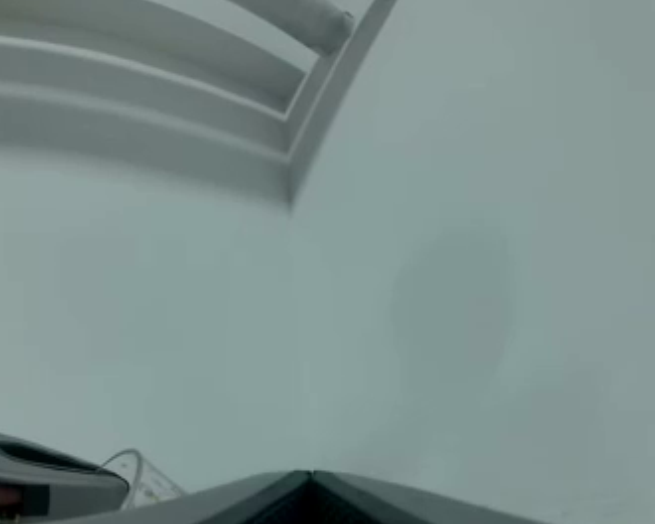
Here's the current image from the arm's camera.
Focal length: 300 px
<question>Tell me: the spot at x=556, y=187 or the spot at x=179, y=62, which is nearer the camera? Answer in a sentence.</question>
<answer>The spot at x=556, y=187 is nearer.</answer>
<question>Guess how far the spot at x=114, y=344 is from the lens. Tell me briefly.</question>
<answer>44.8 cm, roughly.</answer>
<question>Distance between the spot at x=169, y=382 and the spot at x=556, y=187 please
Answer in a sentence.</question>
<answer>It's about 69.3 cm.</answer>
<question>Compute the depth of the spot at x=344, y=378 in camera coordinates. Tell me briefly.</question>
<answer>About 57.0 cm from the camera.</answer>
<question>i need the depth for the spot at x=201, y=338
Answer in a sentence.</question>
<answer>Its depth is about 55.5 cm.</answer>
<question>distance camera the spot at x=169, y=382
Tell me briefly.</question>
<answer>Looks like 48.4 cm.</answer>
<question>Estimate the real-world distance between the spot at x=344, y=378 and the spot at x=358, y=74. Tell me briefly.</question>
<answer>Estimated: 70.7 cm.</answer>
